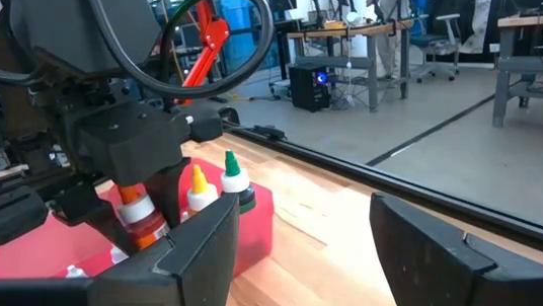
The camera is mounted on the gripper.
farther target (pixel (x=106, y=117), pixel (x=351, y=58)): pixel (x=351, y=58)
pixel (x=390, y=3) z distance from camera: 3.1 m
pixel (x=35, y=239) camera distance: 0.4 m
distance from camera to pixel (x=334, y=73): 3.6 m
pixel (x=313, y=22) distance to camera: 3.4 m
